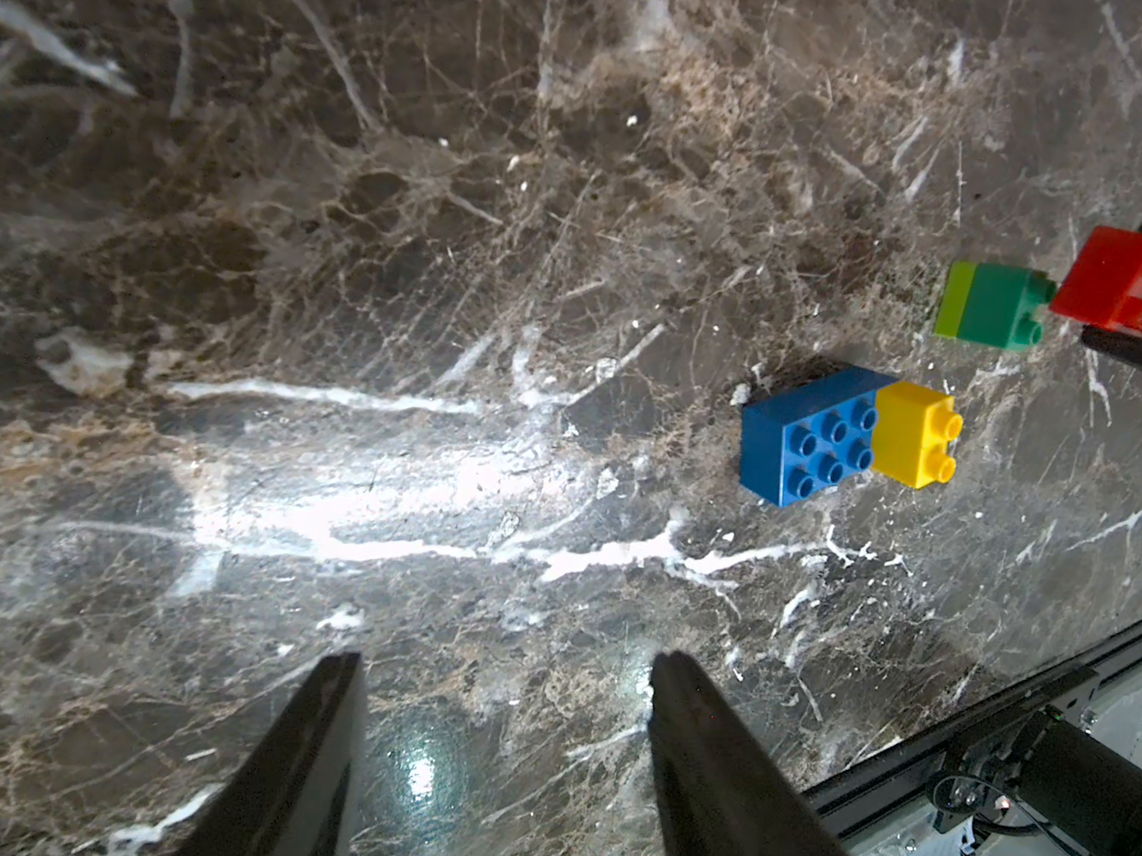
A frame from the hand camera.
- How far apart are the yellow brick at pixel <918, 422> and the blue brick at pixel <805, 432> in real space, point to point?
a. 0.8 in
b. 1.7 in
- b. 1.7 in
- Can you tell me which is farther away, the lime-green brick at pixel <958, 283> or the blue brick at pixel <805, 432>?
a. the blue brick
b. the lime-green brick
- b. the lime-green brick
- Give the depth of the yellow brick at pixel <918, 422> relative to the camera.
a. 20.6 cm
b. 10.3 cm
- a. 20.6 cm
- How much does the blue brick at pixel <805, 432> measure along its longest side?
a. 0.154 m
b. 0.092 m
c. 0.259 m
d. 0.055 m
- d. 0.055 m
